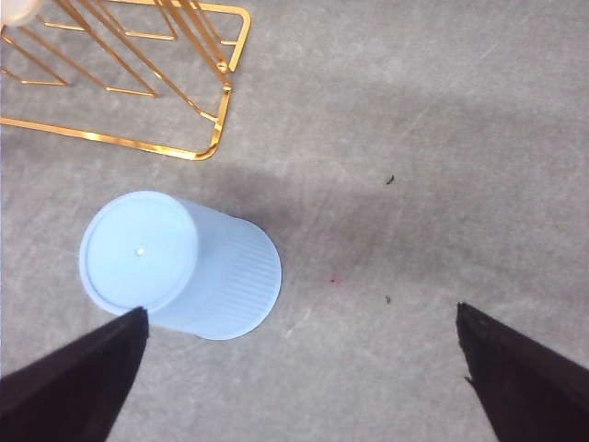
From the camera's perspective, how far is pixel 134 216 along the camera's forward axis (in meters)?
0.19

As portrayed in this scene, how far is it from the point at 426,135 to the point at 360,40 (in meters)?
0.09

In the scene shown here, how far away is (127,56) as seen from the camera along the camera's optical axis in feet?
1.12

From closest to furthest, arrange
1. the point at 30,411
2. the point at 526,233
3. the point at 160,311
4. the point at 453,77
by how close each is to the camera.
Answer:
the point at 30,411 → the point at 160,311 → the point at 526,233 → the point at 453,77

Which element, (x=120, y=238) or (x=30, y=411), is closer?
(x=30, y=411)

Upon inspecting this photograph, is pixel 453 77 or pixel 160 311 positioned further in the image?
pixel 453 77

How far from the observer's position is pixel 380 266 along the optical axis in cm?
27.1

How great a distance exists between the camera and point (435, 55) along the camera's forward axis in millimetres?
298

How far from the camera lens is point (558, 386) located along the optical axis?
7.1cm

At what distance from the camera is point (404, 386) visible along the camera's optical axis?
253 mm

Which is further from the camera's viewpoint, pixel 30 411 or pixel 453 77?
pixel 453 77

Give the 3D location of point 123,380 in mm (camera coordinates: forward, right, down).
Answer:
(93, -40, 36)

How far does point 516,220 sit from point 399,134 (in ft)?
0.31

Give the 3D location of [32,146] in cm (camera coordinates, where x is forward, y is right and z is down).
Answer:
(33.7, -21.8, -5.9)

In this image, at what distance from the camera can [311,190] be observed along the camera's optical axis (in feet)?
0.95

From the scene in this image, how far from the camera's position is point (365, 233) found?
27.8 cm

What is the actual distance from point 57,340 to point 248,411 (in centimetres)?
14.8

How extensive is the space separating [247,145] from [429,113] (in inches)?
5.17

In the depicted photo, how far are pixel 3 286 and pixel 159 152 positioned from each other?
0.15 metres

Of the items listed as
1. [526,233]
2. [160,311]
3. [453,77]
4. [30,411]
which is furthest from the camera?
[453,77]

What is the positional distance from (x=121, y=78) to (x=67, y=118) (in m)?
0.05

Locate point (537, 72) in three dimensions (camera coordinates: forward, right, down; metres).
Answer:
(0.284, 0.159, -0.100)

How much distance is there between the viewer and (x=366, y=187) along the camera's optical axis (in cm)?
28.5
